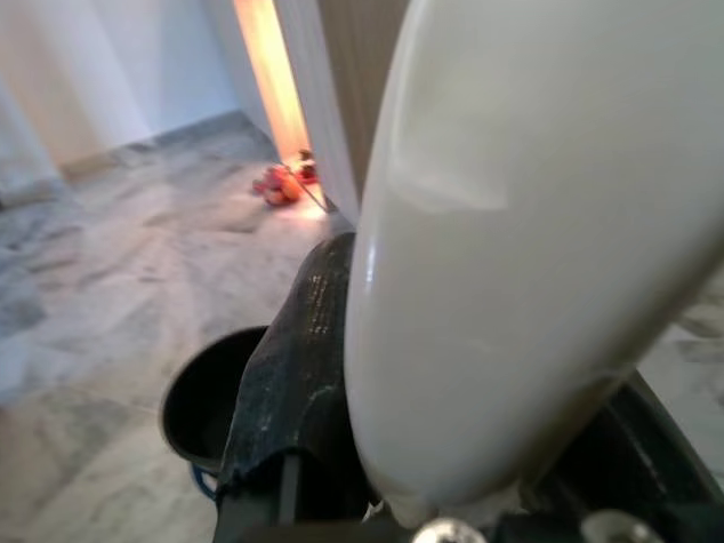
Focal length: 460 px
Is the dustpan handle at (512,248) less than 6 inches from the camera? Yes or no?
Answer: Yes.
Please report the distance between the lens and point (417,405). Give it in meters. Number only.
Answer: 0.067
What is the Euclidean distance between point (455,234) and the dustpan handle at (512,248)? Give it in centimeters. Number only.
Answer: 0.7
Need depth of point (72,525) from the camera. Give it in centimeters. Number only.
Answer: 90.6
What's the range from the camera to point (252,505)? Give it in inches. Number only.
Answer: 2.6
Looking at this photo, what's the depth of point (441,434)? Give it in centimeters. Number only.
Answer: 6.7
